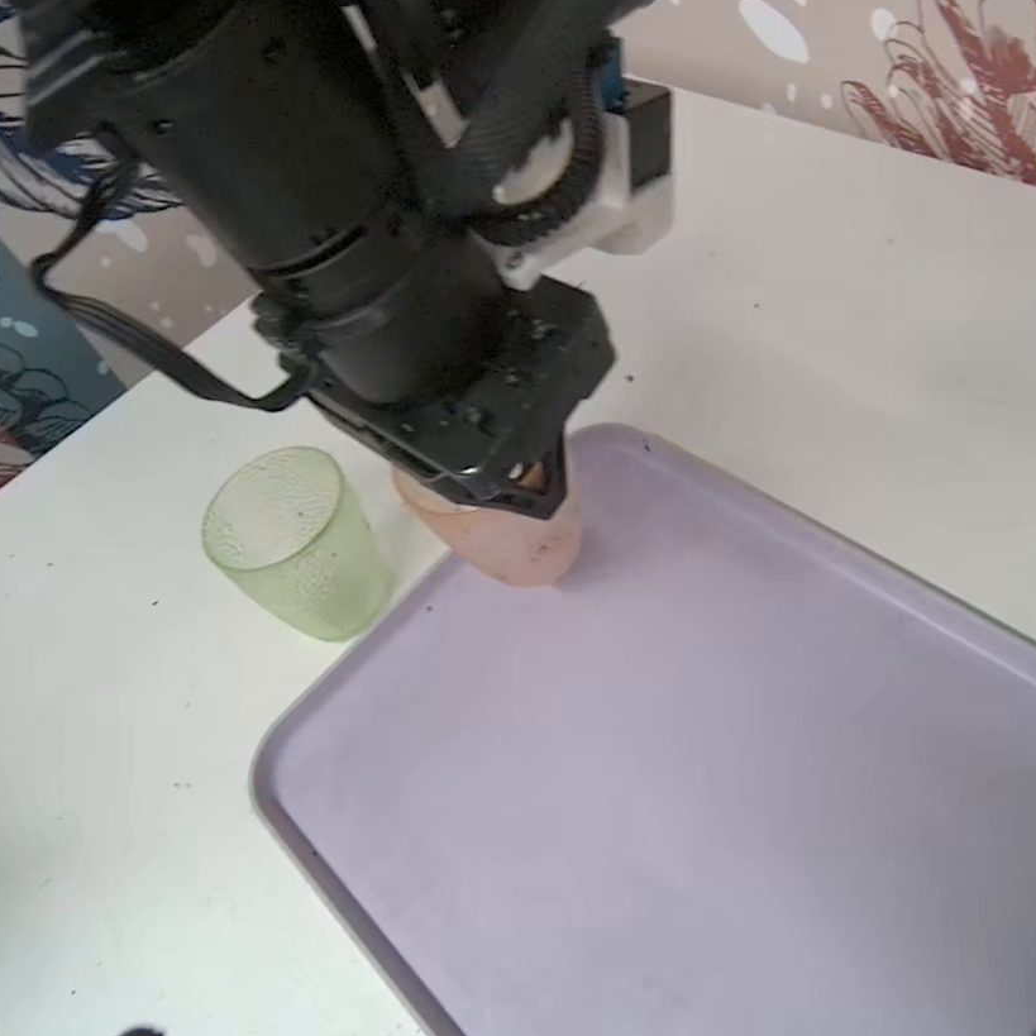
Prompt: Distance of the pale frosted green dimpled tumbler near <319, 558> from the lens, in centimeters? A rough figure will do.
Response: approximately 40 centimeters

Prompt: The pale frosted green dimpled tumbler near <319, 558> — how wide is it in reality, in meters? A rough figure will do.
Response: approximately 0.07 meters

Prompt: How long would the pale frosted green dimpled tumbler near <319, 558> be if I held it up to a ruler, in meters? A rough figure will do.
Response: approximately 0.10 meters

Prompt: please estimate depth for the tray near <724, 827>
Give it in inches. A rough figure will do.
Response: approximately 14 inches

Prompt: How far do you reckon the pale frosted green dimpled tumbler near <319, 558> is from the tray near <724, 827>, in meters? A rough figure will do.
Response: approximately 0.21 meters

